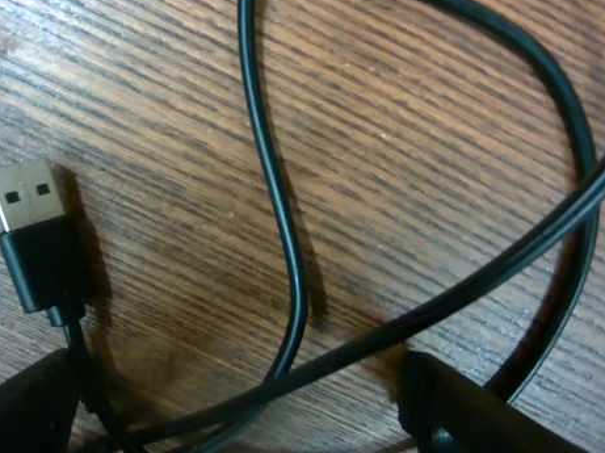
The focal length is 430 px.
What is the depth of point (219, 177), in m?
0.093
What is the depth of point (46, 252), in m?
0.089
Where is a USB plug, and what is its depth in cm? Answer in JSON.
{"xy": [41, 244], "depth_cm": 8.9}
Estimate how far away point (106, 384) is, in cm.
9.8
